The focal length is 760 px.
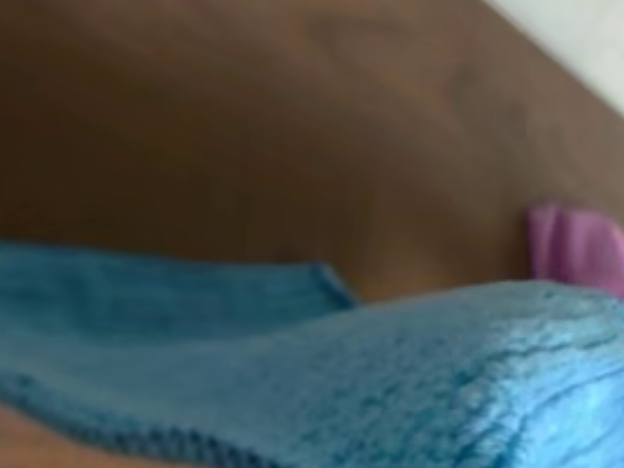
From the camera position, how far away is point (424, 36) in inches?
20.56

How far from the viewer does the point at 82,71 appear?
1.097 ft

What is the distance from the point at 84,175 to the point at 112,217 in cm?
2.0

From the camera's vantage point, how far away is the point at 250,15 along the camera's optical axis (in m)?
0.406

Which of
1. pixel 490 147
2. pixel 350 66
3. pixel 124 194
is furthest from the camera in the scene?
pixel 490 147

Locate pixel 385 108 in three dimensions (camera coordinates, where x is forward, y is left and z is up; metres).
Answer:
(0.480, -0.047, 0.078)

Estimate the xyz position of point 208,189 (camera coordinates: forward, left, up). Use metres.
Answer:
(0.373, 0.046, 0.020)

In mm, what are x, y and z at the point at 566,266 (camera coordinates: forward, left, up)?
(594, -208, -25)

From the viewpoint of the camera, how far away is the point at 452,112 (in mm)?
537

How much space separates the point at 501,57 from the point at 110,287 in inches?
15.45

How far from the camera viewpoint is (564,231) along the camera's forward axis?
603 millimetres

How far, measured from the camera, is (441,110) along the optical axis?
52.8cm

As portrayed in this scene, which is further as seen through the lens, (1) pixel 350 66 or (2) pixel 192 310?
(1) pixel 350 66

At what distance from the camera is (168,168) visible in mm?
358

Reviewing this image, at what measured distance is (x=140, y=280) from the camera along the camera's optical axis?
1.105 feet

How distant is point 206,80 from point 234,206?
60 millimetres

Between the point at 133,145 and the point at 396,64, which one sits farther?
the point at 396,64

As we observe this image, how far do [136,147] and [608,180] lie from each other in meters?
0.550

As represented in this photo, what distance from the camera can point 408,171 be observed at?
493mm

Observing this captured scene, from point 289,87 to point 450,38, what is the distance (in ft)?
0.581

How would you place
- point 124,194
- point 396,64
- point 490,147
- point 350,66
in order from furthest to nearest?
point 490,147 > point 396,64 > point 350,66 > point 124,194

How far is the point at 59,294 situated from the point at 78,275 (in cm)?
1.2

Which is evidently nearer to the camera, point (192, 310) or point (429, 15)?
point (192, 310)
